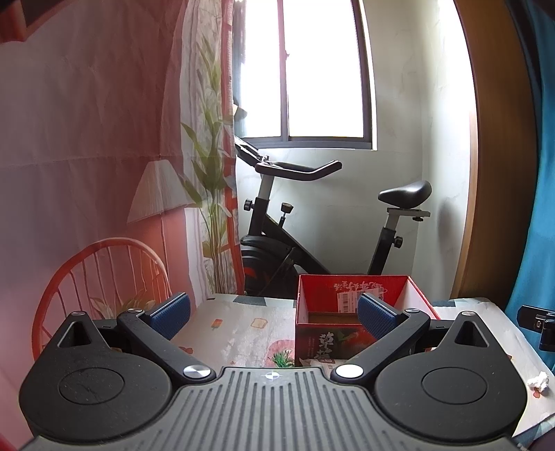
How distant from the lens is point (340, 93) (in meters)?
1.348

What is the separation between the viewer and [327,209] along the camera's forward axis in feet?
4.560

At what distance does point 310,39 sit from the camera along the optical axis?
1.272 metres

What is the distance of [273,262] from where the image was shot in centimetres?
119.8

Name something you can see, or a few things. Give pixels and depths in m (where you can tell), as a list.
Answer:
- black exercise bike [292,244]: 1.184 m
- patterned cloth [239,329]: 0.655 m
- small white crumpled wad [538,381]
- open red cardboard box [332,322]

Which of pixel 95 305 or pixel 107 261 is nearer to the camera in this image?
pixel 95 305

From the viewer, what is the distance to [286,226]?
146.4 centimetres

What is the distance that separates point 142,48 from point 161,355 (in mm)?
606

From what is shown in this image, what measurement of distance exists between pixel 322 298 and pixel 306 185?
0.825 meters

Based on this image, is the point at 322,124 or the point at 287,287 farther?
the point at 322,124

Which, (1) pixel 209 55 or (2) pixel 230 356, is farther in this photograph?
(1) pixel 209 55

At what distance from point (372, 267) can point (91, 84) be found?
3.933ft

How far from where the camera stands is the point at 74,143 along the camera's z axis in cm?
29.9

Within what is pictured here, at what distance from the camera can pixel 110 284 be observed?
1.315 feet

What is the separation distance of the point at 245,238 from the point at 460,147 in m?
1.025

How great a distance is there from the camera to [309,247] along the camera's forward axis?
1.465m

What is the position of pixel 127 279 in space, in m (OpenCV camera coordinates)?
(-0.287, 0.089, 0.449)

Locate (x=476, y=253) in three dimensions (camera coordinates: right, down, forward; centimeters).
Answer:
(71.1, 6.7, 70.0)
